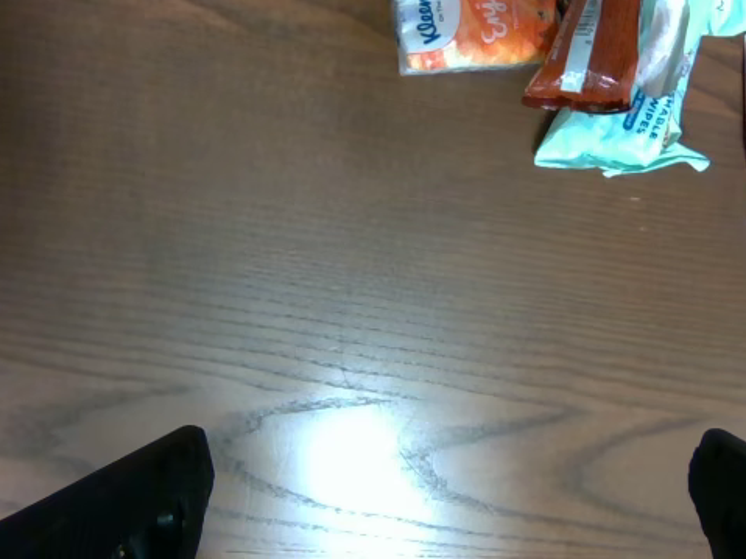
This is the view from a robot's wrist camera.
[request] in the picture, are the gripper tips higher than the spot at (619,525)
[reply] Yes.
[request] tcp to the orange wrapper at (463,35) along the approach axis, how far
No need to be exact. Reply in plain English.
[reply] In the gripper's forward direction, the gap from the tips to the orange wrapper at (463,35) measures 0.18 meters.
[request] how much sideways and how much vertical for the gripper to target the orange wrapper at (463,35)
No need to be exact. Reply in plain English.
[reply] Aiming the tool tip at the orange wrapper at (463,35) without moving forward requires 0.01 meters right and 0.07 meters up.
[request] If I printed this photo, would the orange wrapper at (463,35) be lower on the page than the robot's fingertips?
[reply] No.
